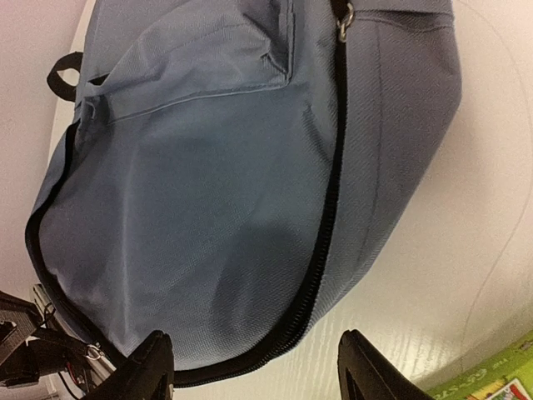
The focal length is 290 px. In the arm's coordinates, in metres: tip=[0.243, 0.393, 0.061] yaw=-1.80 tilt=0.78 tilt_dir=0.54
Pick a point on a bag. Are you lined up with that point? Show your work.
Bag: at (241, 158)
Going straight down, the gripper lands at: (284, 332)
Gap right in the image ≈ -0.040 m
Gap up in the image ≈ 0.078 m
Image right, in the arm's axes = (cos(yaw), sin(yaw)) = (cos(-1.80), sin(-1.80)) = (-0.227, -0.974)
Image up, in the arm's axes = (-sin(yaw), cos(yaw)) = (0.974, -0.227)
Move = gap right * image right + gap up * image up = -0.040 * (-0.227, -0.974) + 0.078 * (0.974, -0.227) = (0.085, 0.021) m
Target = tip + move = (0.243, 0.393) + (0.085, 0.021) = (0.328, 0.414) m
Length of the move = sqrt(0.085^2 + 0.021^2) = 0.088 m
Lined up (within 0.02 m)? 0.088 >= 0.02, so no
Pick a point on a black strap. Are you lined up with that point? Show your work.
Black strap: at (71, 62)
Going straight down, the gripper lands at: (284, 332)
Gap right in the image ≈ -0.332 m
Gap up in the image ≈ 0.262 m
Image right, in the arm's axes = (cos(yaw), sin(yaw)) = (cos(-1.80), sin(-1.80)) = (-0.227, -0.974)
Image up, in the arm's axes = (-sin(yaw), cos(yaw)) = (0.974, -0.227)
Move = gap right * image right + gap up * image up = -0.332 * (-0.227, -0.974) + 0.262 * (0.974, -0.227) = (0.331, 0.264) m
Target = tip + move = (0.243, 0.393) + (0.331, 0.264) = (0.574, 0.657) m
Length of the move = sqrt(0.331^2 + 0.264^2) = 0.423 m
Lined up (within 0.02 m)? 0.423 >= 0.02, so no
